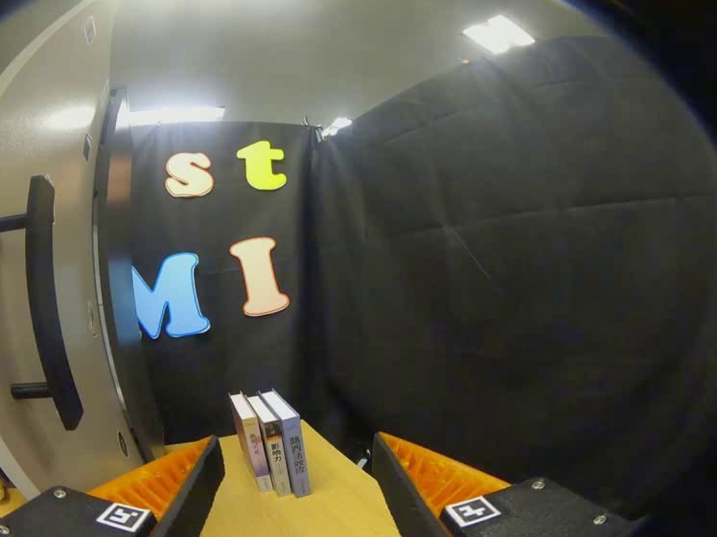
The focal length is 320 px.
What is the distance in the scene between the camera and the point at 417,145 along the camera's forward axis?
79.0cm

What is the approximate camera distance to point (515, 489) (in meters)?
0.066

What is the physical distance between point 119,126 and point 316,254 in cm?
79.5

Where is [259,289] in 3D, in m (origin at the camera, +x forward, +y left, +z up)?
(0.932, 0.313, -0.074)

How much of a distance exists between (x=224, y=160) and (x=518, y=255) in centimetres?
96.8

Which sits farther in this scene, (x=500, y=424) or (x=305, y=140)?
(x=305, y=140)

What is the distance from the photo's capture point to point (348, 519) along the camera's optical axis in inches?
13.22

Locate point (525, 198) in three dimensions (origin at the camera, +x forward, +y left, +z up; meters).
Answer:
(0.567, -0.359, 0.173)

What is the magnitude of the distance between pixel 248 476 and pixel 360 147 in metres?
1.096

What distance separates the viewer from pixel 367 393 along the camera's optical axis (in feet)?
2.803

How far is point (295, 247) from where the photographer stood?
1.028 m

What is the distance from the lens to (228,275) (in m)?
0.890

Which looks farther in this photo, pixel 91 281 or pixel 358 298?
pixel 358 298

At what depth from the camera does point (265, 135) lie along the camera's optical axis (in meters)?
1.067

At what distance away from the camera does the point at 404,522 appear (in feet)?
0.251

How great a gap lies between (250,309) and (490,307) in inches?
27.13
